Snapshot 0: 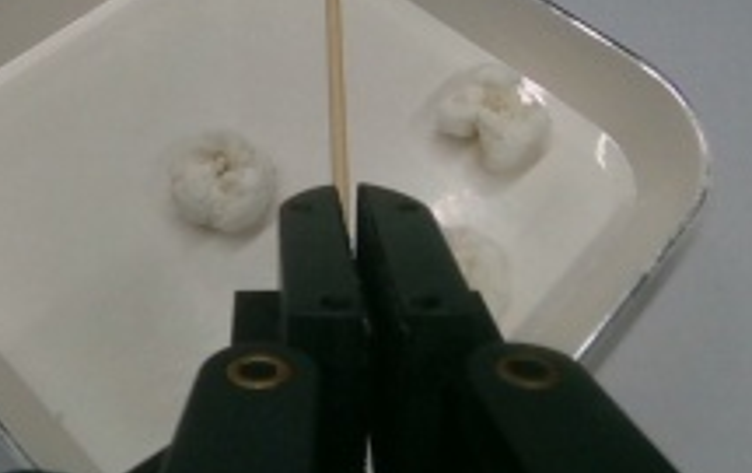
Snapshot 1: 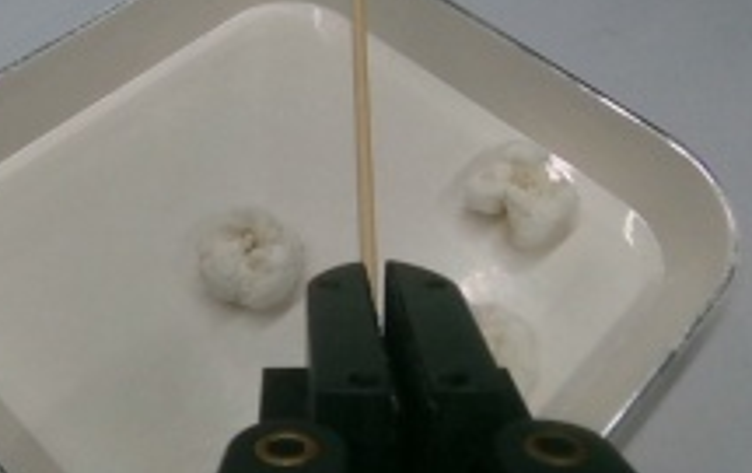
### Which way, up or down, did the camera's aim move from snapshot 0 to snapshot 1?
up

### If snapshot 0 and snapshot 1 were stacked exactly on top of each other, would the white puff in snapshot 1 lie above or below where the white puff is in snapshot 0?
below

